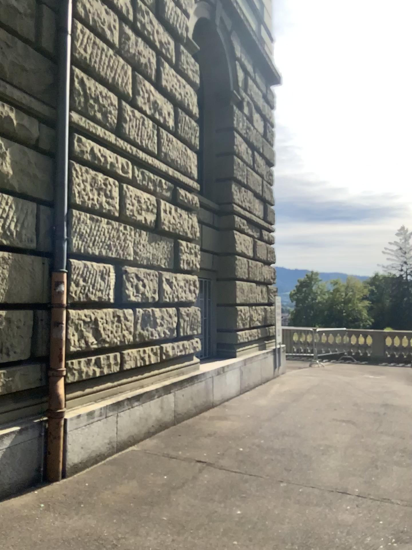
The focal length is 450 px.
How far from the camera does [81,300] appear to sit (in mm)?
4723

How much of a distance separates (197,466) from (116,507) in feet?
3.57

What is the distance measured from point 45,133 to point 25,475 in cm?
320

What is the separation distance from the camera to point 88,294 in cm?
482

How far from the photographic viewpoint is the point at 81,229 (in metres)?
4.82

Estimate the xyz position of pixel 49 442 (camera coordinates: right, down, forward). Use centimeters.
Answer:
(-143, 159, 415)

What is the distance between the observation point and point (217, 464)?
15.0 feet

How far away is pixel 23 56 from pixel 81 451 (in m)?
3.82

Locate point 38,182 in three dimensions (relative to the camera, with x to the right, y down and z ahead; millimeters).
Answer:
(-1601, -830, 4359)

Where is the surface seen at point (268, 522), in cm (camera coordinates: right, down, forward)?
(48, 194, 347)

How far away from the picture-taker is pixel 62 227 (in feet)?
14.8

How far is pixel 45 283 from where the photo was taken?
4.32m

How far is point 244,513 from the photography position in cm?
360

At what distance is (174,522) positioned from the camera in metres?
3.46

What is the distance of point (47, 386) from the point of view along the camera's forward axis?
4.22m
